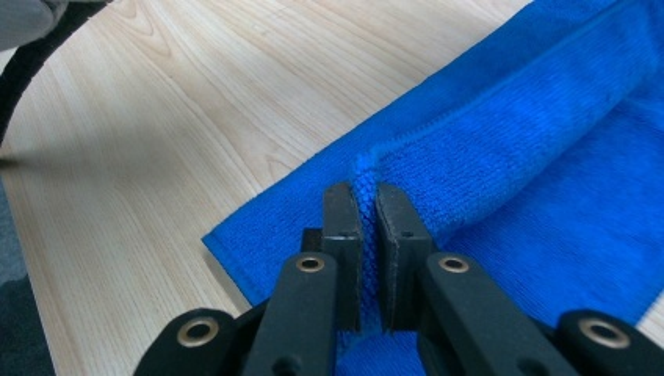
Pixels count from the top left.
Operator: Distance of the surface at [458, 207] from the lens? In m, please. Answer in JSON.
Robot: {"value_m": 0.111}
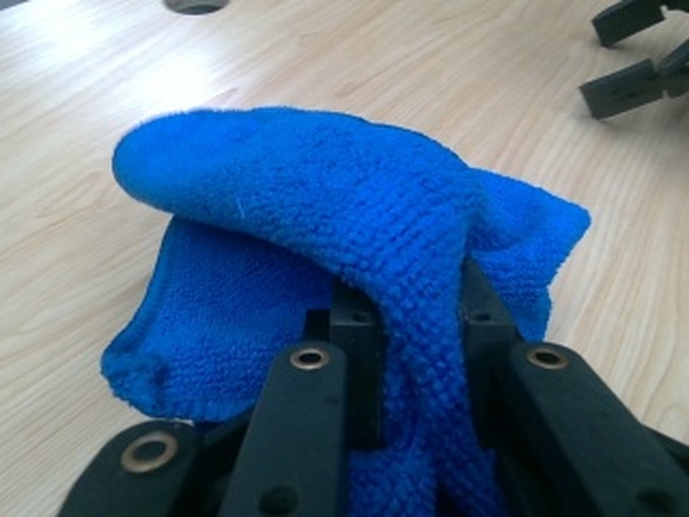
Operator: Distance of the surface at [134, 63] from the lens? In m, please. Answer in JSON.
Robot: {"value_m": 0.302}
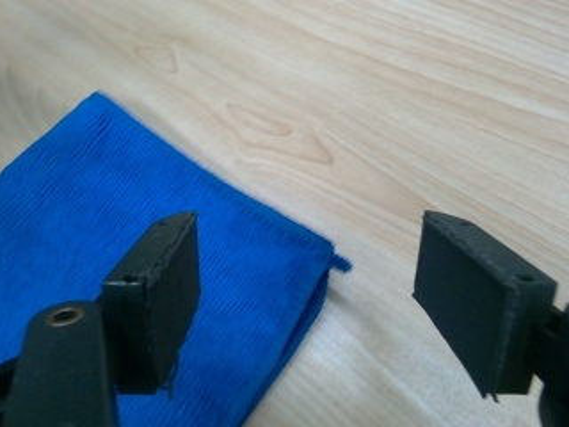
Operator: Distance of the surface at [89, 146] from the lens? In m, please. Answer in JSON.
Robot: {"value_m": 0.171}
